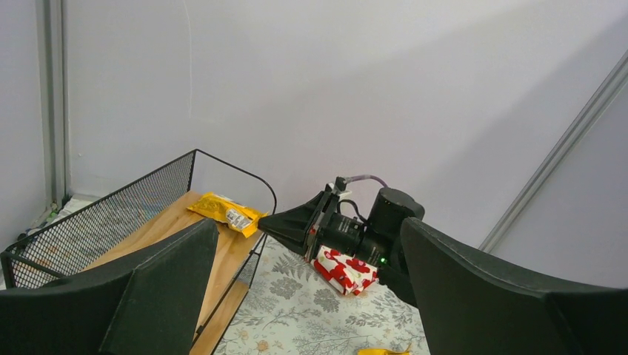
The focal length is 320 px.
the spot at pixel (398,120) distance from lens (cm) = 75.4
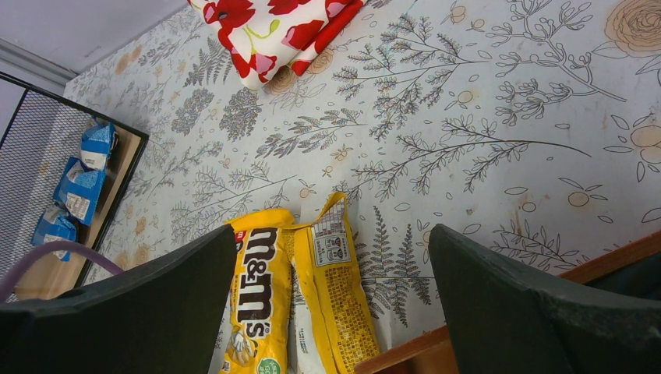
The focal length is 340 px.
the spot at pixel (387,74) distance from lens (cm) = 25.6
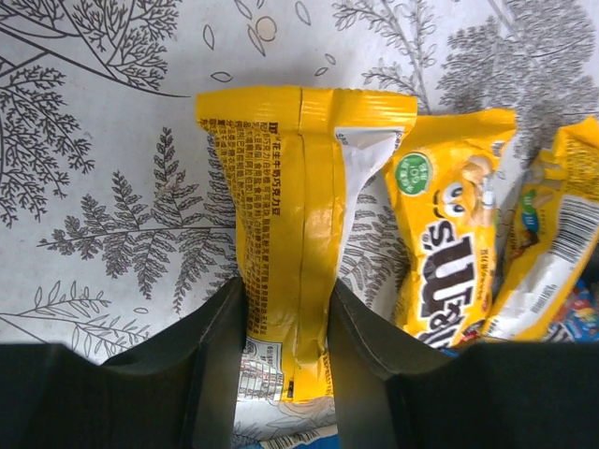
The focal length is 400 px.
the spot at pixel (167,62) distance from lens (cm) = 12.2
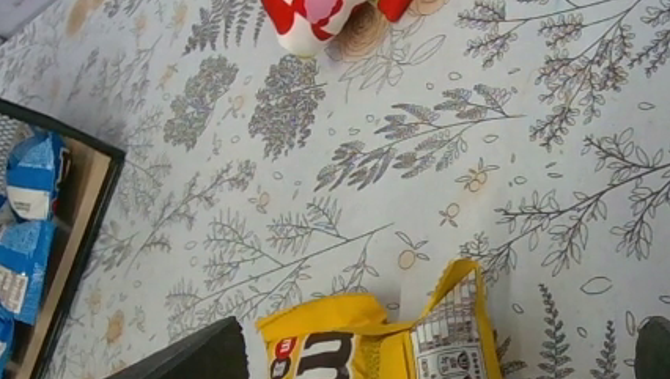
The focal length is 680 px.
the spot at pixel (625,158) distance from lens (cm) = 20.9
